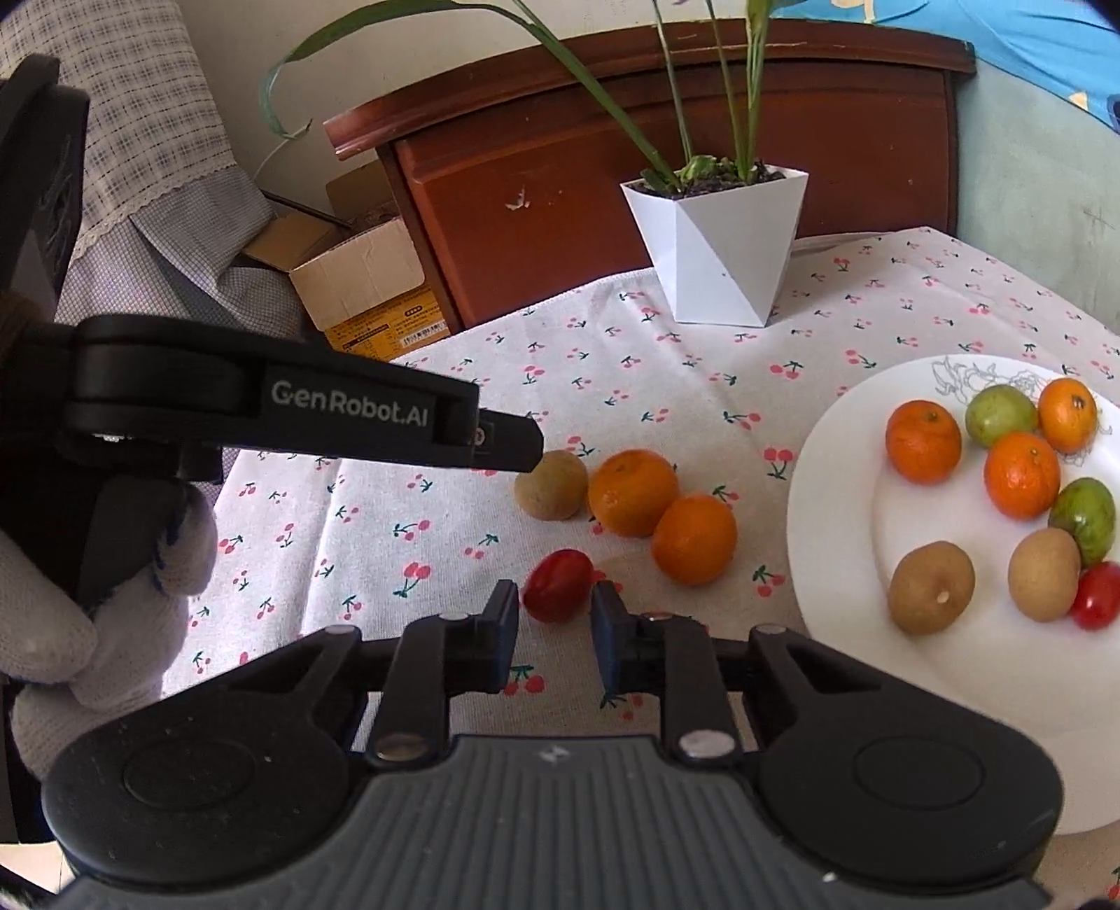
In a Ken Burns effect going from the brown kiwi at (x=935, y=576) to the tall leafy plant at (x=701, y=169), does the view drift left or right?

Left

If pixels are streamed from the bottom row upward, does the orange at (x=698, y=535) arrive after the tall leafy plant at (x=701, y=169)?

No

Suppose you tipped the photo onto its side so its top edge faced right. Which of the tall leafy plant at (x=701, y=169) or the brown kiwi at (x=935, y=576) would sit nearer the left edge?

The brown kiwi

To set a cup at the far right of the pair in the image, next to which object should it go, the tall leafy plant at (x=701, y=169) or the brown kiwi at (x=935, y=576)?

The brown kiwi

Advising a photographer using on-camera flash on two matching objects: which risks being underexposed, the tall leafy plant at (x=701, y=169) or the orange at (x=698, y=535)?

The tall leafy plant

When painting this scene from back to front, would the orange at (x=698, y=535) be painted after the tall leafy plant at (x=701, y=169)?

Yes

